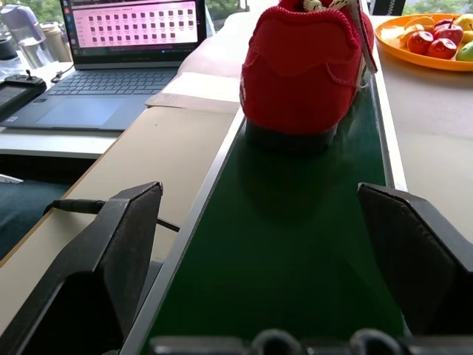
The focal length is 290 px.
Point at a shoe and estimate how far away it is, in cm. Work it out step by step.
Pixel: (302, 69)
Edges: (241, 73), (358, 79)
Size in the image = √((358 − 241)² + (79 − 73)²) = 117 px
True size ≈ 5.7 cm
Depth = focal length × true size ÷ size in the image = 290 × 5.7 ÷ 117 = 14.1 cm
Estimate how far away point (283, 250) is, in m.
0.112
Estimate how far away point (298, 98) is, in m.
0.140
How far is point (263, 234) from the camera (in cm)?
11.9
